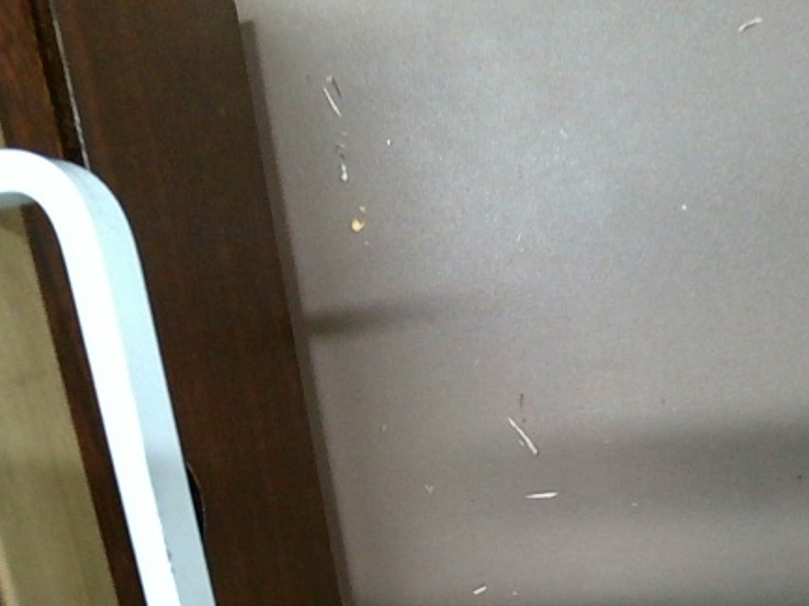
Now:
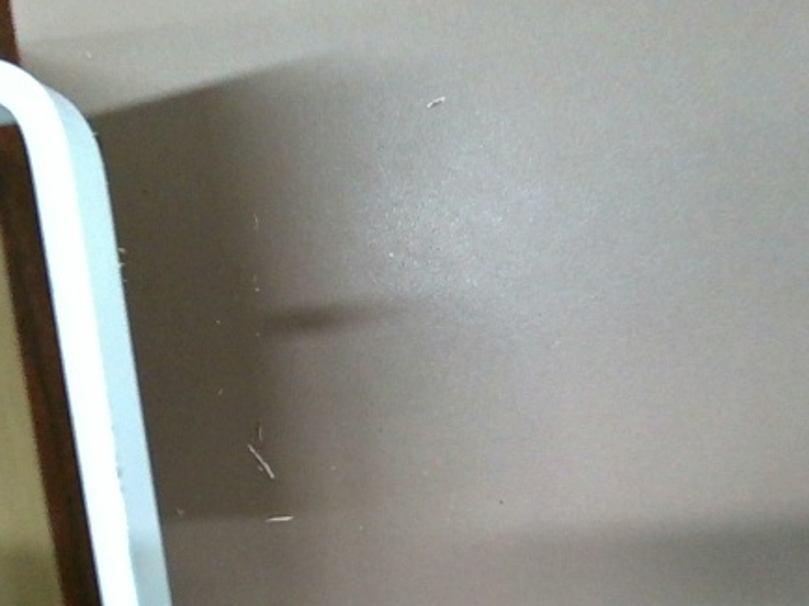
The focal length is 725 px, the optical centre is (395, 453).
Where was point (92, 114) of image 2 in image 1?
[330, 53]
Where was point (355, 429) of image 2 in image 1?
[636, 400]
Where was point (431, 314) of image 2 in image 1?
[735, 271]
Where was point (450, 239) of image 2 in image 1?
[764, 185]
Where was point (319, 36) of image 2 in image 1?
out of view
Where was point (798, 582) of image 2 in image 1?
out of view
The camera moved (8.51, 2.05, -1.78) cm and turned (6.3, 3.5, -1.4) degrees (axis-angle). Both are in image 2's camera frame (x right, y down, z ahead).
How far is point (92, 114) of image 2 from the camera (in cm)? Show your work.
Same point in image 1: (330, 53)
Lens distortion: small
With the camera's turn undone = (330, 53) rotated by (-6.3, -3.5, 1.4) degrees = (298, 147)
Shift in x = 298 - 92 = 206 px
Pixels from centre = 298 - 395 = -97 px
Depth = (focal length × move right - pixels from centre × move ahead) / shift = (725 × 8.51 - (-97) × (-1.78)) / 206 = (6169.75 - 172.66) / 206 = 5997.09 / 206 = 29.1 cm
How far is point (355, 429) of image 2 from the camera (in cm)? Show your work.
Same point in image 1: (636, 400)
Lens distortion: small
With the camera's turn undone = (636, 400) rotated by (-6.3, -3.5, 1.4) degrees = (588, 485)
Shift in x = 588 - 355 = 233 px
Pixels from centre = 588 - 395 = 193 px
Depth = (focal length × move right - pixels from centre × move ahead) / shift = (725 × 8.51 - 193 × (-1.78)) / 233 = (6169.75 - (-343.54)) / 233 = 6513.29 / 233 = 28.0 cm
